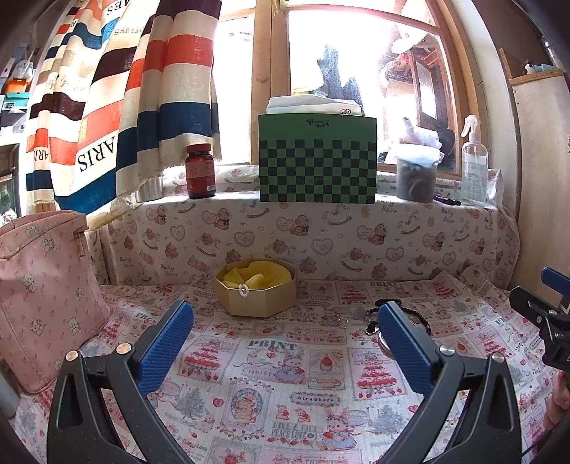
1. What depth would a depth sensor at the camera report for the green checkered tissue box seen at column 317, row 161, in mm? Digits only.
294
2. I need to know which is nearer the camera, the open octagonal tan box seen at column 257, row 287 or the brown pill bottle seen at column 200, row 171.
open octagonal tan box
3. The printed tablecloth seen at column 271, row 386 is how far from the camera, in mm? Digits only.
167
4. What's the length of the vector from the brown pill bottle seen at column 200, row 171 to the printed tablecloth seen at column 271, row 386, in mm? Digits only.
348
